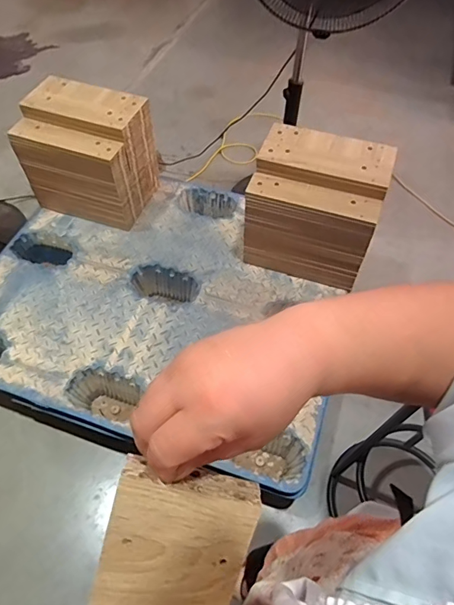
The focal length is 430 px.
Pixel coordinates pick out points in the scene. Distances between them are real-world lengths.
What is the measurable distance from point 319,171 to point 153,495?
110.3 cm

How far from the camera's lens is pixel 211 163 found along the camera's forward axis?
2.032m

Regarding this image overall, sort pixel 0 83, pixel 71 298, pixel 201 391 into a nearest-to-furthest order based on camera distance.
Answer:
pixel 201 391, pixel 71 298, pixel 0 83

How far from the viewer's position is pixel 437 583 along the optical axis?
0.200 meters

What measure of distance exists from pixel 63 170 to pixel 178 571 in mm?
1355

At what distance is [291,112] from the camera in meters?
1.450

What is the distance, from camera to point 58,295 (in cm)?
139.4

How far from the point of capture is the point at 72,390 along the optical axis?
1.227 meters

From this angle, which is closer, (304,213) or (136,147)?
(304,213)

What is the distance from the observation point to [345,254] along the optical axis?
127.4 cm

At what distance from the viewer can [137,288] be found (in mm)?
1459

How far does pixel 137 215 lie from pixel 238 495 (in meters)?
1.397

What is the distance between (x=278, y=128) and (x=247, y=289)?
1.658ft

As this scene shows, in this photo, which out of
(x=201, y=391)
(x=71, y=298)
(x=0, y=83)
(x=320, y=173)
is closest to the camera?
(x=201, y=391)

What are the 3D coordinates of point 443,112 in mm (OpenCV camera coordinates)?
(1130, -992, 2258)

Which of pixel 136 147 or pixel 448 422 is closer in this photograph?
pixel 448 422

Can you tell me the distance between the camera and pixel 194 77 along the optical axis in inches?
87.12

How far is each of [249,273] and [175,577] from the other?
1.213m

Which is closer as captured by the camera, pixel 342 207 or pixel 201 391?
pixel 201 391

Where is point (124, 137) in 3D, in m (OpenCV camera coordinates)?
(-0.314, -0.508, 1.325)

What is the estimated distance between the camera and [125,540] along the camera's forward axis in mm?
265

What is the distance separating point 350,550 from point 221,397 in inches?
11.16

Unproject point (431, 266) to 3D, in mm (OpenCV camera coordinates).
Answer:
(842, -148, 1765)
